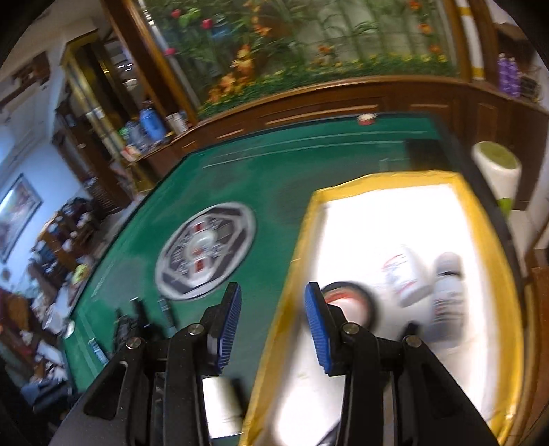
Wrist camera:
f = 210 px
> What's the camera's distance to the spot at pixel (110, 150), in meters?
1.852 m
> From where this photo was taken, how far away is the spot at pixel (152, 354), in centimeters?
6.1 cm
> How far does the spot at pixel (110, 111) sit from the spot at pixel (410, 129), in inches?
99.1 in
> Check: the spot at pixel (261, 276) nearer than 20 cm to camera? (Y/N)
N
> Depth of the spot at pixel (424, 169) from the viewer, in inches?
10.0 in
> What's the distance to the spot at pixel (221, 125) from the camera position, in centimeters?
133.7 cm
